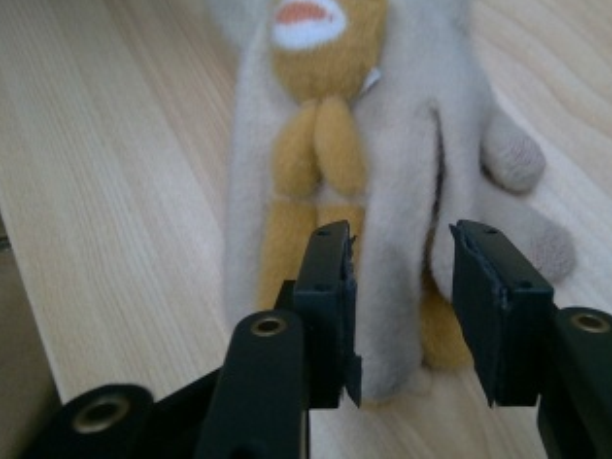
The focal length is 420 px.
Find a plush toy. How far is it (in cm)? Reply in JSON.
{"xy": [379, 142], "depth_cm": 13.8}
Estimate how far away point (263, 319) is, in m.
0.071
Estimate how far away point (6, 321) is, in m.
0.179
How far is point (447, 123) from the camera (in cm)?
13.9
